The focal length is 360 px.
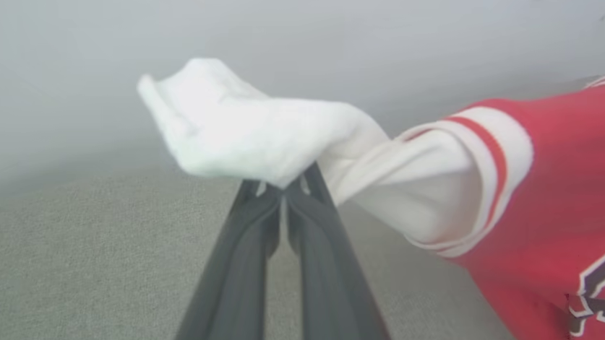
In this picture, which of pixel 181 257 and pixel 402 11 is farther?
pixel 402 11

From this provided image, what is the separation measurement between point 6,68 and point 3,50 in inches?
1.00

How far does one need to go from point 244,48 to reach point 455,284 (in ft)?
1.167

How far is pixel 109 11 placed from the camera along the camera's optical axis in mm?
376

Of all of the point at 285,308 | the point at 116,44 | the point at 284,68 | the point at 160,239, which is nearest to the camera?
the point at 285,308

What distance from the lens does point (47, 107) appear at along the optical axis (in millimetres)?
451

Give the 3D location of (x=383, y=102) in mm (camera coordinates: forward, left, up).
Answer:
(577, -133, 111)

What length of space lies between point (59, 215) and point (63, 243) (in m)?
0.038

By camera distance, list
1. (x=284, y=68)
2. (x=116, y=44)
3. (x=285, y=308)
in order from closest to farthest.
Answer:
(x=285, y=308) < (x=116, y=44) < (x=284, y=68)

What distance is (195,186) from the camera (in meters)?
0.386

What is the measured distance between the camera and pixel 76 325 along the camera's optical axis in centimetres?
28.9

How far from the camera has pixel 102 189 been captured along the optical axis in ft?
1.249

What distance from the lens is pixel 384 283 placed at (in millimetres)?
319

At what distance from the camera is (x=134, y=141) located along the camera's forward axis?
1.720 feet

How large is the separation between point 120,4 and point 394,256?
15.52 inches

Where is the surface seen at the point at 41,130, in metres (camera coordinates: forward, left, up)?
(0.475, 0.363, 0.054)

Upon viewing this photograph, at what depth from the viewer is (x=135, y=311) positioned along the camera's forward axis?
0.298 m

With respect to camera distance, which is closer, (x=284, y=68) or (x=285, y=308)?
(x=285, y=308)

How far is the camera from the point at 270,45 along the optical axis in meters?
0.453

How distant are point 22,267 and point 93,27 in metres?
0.263

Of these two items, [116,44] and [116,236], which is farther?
[116,44]

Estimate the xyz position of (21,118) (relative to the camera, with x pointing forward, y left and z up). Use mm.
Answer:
(454, 378, 68)

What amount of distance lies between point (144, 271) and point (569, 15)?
0.682 metres
